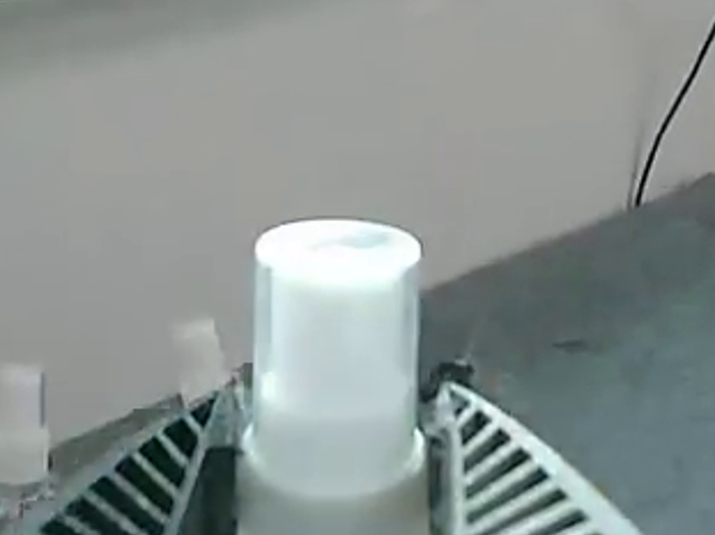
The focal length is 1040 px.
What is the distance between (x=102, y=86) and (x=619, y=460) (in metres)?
0.305

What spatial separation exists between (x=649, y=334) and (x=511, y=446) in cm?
51.5

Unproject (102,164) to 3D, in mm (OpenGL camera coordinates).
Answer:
(-123, 50, -491)

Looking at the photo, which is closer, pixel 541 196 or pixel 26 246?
pixel 26 246

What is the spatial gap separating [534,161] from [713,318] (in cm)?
14.4

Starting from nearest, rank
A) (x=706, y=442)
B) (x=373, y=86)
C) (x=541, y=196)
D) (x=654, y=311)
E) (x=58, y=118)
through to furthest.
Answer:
(x=58, y=118) < (x=706, y=442) < (x=373, y=86) < (x=654, y=311) < (x=541, y=196)

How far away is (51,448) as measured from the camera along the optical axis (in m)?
0.531

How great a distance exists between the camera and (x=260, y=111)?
0.534m

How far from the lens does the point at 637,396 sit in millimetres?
556

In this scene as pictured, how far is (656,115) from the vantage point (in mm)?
726

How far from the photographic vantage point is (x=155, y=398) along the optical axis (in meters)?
0.561

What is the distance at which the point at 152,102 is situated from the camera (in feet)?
1.623

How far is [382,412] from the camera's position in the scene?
11.6cm

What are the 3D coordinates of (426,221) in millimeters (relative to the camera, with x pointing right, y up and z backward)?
(42, 28, -635)

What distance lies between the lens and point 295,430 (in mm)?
116

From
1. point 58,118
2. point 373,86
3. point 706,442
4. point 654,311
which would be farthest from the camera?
point 654,311

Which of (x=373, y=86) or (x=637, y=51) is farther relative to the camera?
(x=637, y=51)

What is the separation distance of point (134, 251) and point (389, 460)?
1.374 ft

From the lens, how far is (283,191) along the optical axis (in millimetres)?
563

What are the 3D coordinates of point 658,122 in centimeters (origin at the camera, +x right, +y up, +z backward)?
(20.6, 9.9, -73.0)

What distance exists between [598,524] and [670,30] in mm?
654

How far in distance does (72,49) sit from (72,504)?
1.264ft
